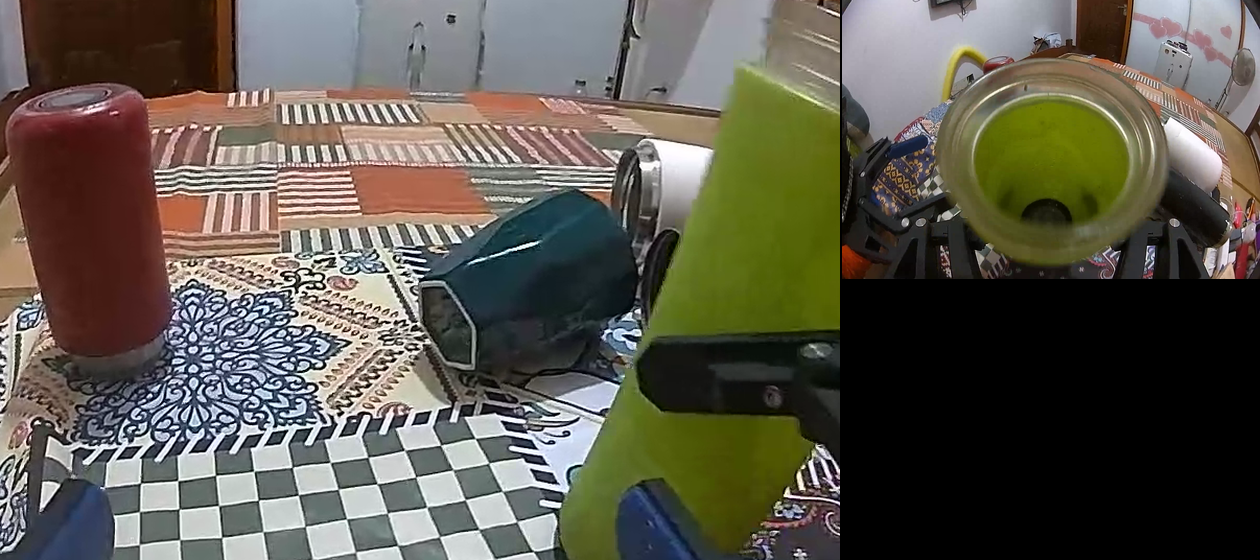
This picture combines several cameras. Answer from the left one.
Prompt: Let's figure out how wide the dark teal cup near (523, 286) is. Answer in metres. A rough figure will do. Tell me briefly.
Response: It measures about 0.10m.

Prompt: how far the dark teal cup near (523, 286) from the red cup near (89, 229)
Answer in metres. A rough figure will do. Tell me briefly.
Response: Close to 0.17m.

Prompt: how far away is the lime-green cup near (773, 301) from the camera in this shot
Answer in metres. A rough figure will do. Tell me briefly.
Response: The lime-green cup near (773, 301) sits about 0.11m away.

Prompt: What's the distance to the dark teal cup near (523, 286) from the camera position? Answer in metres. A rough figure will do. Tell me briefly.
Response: It's about 0.26m away.

